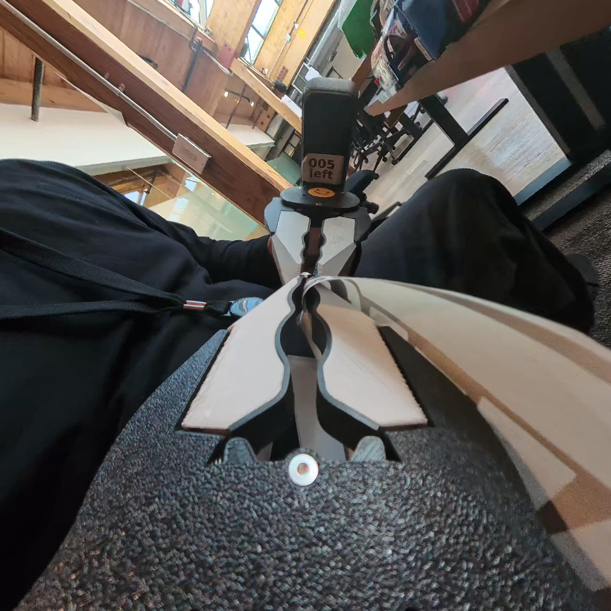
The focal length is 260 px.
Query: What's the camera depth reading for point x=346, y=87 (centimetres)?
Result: 19
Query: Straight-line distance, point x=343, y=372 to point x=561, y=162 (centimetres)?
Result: 130
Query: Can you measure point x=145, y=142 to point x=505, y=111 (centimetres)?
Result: 399
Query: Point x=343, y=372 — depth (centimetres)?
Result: 8
